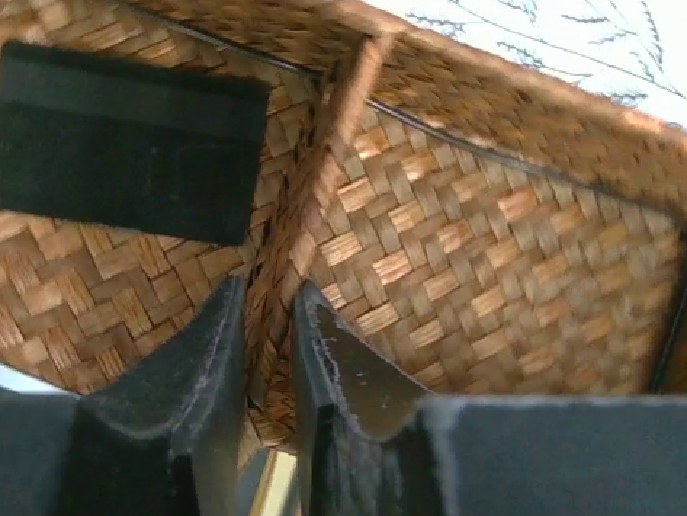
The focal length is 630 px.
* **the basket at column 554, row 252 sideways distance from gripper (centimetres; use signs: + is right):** 10
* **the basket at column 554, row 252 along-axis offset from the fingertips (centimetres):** 5
